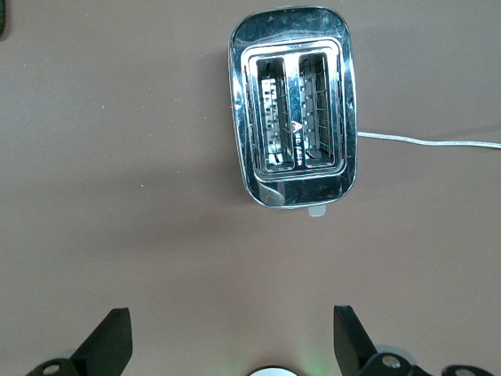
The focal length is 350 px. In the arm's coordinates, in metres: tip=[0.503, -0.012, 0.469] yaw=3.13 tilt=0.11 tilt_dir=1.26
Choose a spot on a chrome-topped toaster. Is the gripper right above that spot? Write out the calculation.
Chrome-topped toaster: at (295, 156)
Where the gripper would land: (251, 185)
Gap right in the picture ≈ 0.057 m
Gap up in the picture ≈ 0.038 m
Picture right, in the arm's axes = (cos(yaw), sin(yaw)) = (cos(3.13), sin(3.13)) = (-1.000, 0.012)
Picture up, in the arm's axes = (-sin(yaw), cos(yaw)) = (-0.012, -1.000)
Move = gap right · picture right + gap up · picture up = 0.057 · (-1.000, 0.012) + 0.038 · (-0.012, -1.000) = (-0.057, -0.037) m
New position = tip + move = (0.503, -0.012) + (-0.057, -0.037) = (0.446, -0.049) m
Length of the move = √((-0.057)² + (-0.037)²) = 0.068 m
Lined up (within 0.02 m)? 0.068 ≥ 0.02, so no
